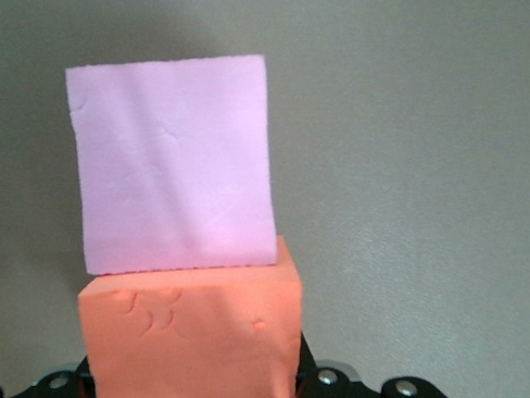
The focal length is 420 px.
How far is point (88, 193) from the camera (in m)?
0.113
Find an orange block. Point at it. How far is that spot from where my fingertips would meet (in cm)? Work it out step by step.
Where the fingertips would meet: at (205, 335), depth ≈ 16.4 cm
Orange block: at (192, 348), depth ≈ 10.6 cm
Forward = object depth - fingertip depth = 10.6 - 16.4 = -5.8 cm
Right of the fingertips ≈ 0.1 cm
Down from the fingertips ≈ -1.8 cm
Straight-line distance = √(forward² + right² + down²) = √((-5.8)² + 0.1² + (-1.8)²) = 6.1 cm
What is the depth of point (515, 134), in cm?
18.2
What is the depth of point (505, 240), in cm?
18.6
